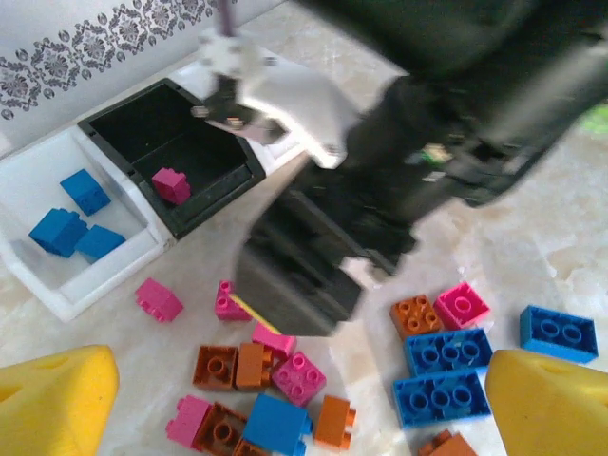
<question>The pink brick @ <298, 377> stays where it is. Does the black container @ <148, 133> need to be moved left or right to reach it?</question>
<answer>Right.</answer>
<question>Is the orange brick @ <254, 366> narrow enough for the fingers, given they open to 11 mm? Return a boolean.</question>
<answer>False</answer>
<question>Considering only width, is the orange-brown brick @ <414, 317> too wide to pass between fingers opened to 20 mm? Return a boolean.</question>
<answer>True</answer>
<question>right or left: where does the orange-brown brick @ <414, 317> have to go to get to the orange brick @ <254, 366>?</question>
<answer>Left.</answer>
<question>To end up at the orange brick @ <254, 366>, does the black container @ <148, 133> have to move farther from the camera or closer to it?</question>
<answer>Closer.</answer>
